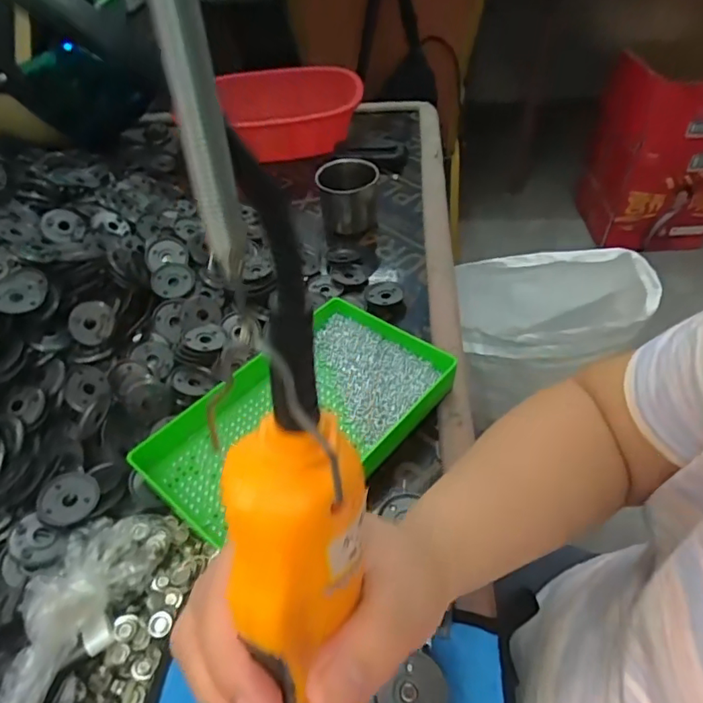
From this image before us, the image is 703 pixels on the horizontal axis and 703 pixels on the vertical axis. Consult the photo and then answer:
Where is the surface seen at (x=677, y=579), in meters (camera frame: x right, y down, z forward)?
(0.158, 0.110, 0.256)

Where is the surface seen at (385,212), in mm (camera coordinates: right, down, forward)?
(45, -185, 702)

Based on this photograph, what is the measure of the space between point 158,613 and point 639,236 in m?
2.113

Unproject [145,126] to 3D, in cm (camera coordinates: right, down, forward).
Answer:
(-35.8, -39.2, 92.0)

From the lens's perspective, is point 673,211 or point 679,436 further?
point 673,211

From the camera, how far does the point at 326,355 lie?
0.496 m

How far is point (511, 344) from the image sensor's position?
2.480 ft

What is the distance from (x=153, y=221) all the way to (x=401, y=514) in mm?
427

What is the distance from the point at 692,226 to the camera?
1.932 m

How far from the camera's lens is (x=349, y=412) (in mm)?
448

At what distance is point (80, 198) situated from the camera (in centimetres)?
60.8

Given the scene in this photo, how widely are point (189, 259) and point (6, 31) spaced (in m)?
0.420

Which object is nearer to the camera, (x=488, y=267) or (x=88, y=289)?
(x=88, y=289)

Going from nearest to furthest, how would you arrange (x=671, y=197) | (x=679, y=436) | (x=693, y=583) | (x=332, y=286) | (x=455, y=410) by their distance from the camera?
(x=693, y=583)
(x=679, y=436)
(x=455, y=410)
(x=332, y=286)
(x=671, y=197)

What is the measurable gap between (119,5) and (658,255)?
1.937 meters

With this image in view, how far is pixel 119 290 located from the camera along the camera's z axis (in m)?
0.510

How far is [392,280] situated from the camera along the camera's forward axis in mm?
588

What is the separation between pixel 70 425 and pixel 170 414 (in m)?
0.082

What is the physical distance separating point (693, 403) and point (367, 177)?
46.8 cm

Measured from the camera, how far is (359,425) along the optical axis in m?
0.438

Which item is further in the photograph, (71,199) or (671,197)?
(671,197)

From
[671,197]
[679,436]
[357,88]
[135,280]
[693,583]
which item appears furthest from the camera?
[671,197]

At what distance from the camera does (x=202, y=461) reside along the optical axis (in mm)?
435
